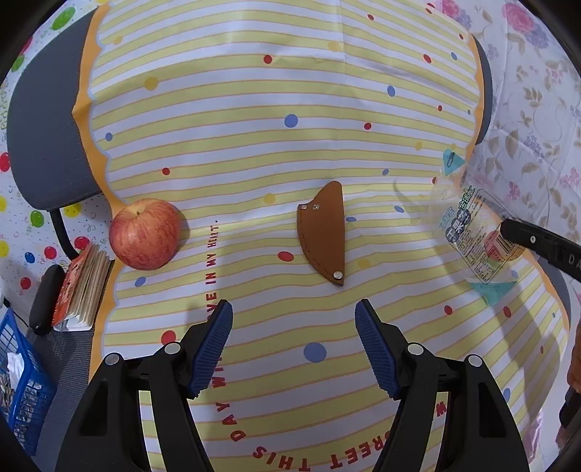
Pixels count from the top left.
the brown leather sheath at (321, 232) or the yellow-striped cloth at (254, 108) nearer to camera Should be the yellow-striped cloth.
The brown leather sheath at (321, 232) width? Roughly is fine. I'd estimate 5 centimetres.
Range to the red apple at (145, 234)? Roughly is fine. It's roughly 17 centimetres from the lens.
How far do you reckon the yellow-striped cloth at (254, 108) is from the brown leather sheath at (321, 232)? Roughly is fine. I'd say 14 centimetres.
